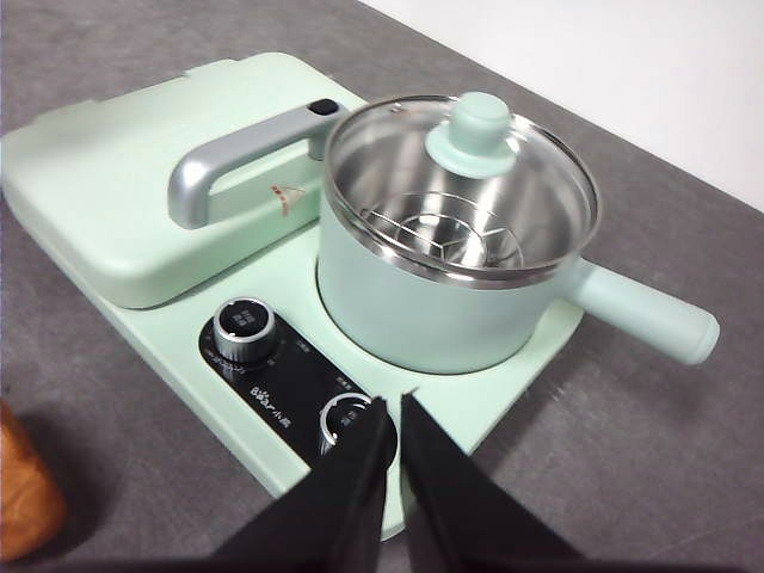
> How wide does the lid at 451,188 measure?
Approximately 9.9 cm.
